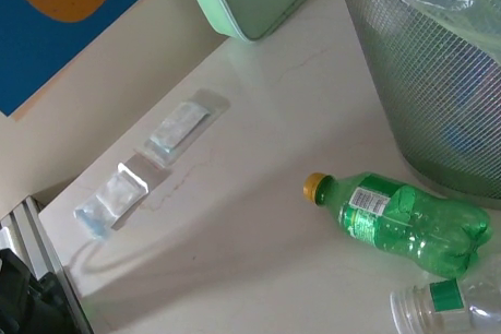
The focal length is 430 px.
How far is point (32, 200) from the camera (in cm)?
75.1
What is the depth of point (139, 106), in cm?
78.2
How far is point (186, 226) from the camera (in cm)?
53.1
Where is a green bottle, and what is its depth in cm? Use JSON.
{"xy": [385, 213], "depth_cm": 34.8}
